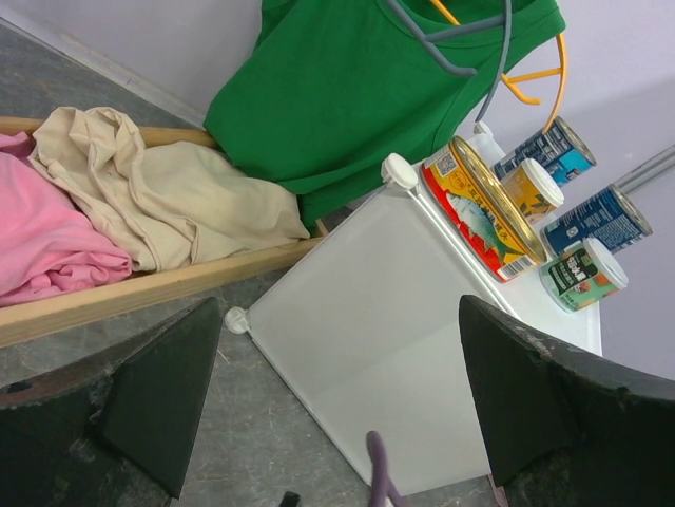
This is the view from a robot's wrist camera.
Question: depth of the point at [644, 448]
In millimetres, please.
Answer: 54 mm.

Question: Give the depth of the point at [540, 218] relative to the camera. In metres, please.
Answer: 0.481 m.

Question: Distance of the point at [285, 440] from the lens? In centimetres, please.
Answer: 50.0 cm.

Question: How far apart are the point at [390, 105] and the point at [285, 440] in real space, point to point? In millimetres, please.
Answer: 437 mm.

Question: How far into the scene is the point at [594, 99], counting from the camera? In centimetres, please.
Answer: 81.0 cm.

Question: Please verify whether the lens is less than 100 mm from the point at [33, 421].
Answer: Yes.

